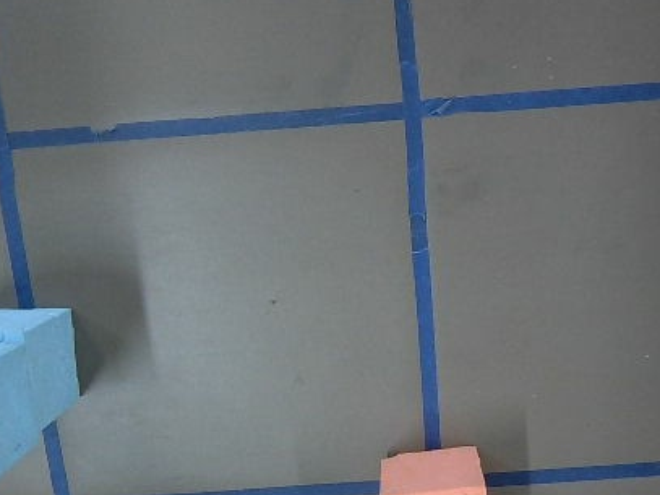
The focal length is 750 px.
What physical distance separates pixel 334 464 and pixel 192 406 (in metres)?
0.10

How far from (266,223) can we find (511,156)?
6.02 inches

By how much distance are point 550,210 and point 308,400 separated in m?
0.19

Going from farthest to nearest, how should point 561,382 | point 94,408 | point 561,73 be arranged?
point 94,408 > point 561,382 > point 561,73

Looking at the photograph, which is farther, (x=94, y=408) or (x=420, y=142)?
(x=94, y=408)

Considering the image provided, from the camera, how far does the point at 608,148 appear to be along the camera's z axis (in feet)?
1.44

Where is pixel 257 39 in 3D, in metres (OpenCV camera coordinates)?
(-0.041, -0.120, 0.449)

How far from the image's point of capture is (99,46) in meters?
0.46

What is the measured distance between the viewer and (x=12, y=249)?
1.593 ft

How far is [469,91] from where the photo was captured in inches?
17.38

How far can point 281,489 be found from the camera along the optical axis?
0.49 meters

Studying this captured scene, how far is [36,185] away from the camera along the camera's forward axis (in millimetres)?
477

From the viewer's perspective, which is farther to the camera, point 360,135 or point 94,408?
point 94,408

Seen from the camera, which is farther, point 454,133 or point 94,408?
point 94,408

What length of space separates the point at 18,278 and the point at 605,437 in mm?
384

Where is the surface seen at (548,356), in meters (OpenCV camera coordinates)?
(0.138, 0.068, 0.462)

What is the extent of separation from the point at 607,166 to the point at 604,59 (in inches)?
2.43

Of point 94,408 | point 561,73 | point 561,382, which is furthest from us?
point 94,408

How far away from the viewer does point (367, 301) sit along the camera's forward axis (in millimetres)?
468

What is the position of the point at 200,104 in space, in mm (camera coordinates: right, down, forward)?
(-75, -84, 459)

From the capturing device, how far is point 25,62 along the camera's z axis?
46.5 cm

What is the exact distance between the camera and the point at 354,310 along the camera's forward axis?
0.47 meters

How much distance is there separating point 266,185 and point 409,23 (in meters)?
0.13
